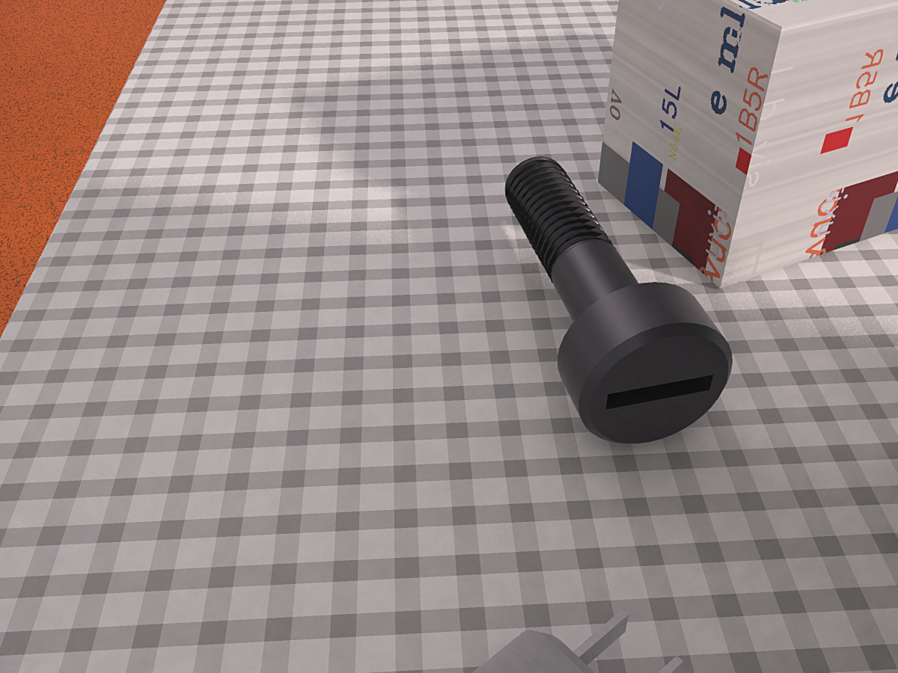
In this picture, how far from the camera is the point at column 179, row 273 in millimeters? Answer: 277 millimeters.
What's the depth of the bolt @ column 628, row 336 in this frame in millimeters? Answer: 198 millimeters.
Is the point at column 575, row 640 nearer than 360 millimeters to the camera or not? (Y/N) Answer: Y.
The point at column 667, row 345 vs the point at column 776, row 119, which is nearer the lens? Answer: The point at column 667, row 345.
